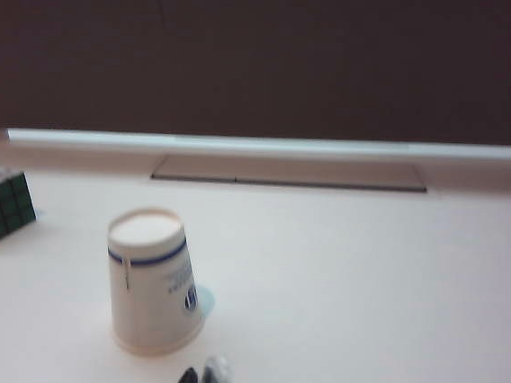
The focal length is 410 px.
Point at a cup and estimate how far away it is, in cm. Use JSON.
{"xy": [157, 316], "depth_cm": 29.3}
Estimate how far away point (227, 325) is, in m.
0.324
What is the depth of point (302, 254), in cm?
41.0
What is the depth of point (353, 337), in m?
0.312
